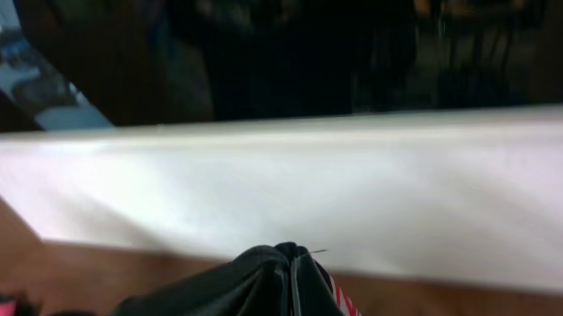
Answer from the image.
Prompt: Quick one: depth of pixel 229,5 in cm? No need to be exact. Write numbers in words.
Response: Fifty centimetres

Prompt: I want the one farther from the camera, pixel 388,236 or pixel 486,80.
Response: Pixel 388,236

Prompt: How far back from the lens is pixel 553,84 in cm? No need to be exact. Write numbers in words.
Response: Forty-five centimetres

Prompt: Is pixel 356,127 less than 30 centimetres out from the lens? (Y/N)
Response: N

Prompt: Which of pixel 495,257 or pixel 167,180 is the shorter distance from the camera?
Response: Pixel 495,257

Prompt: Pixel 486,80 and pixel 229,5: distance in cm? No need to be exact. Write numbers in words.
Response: Forty-one centimetres

